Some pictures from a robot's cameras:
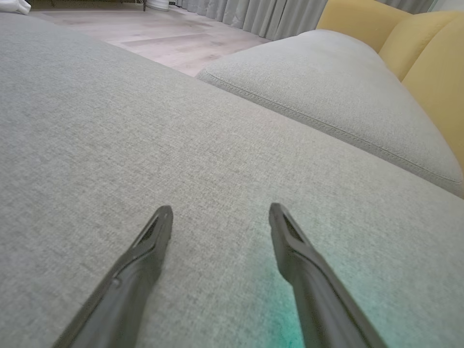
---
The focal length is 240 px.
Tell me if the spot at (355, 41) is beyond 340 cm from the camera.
No.
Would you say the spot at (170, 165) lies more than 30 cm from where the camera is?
No.
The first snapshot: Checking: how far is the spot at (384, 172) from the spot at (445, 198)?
6.1 cm.
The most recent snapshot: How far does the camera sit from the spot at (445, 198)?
22.2 cm.
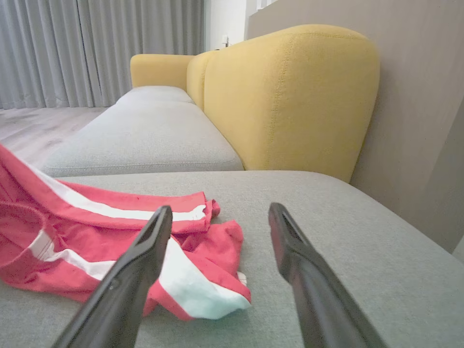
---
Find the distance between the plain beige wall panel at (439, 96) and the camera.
52.6 cm.
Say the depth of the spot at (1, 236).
22.0 cm.
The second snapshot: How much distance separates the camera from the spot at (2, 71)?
295.0 cm.
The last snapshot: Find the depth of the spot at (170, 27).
332.8 cm.
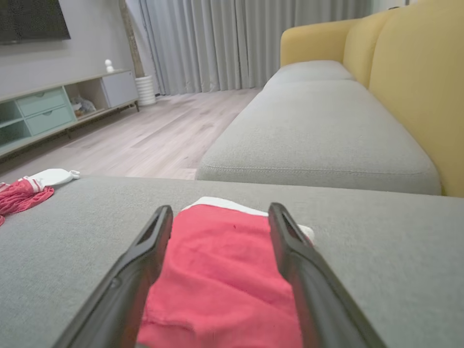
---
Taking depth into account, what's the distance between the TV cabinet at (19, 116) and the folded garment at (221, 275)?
236.6 cm.
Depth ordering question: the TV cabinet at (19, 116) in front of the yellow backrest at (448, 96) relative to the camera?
No.
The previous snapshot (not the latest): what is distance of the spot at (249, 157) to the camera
72.2 cm.
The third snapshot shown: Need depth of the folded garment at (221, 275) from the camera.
19.5 cm.
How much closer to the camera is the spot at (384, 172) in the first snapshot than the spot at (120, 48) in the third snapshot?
295.2 cm.
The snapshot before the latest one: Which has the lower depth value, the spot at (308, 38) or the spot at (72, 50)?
The spot at (308, 38).
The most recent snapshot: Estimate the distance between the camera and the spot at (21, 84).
204.5 cm.
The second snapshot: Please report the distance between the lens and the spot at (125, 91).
344.5 cm.
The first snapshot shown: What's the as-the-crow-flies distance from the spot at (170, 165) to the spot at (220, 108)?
10.7 cm.
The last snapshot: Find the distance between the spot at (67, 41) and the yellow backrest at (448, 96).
317.4 cm.
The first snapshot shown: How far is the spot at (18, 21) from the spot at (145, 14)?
274.9 cm.
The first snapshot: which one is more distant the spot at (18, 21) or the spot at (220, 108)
The spot at (18, 21).
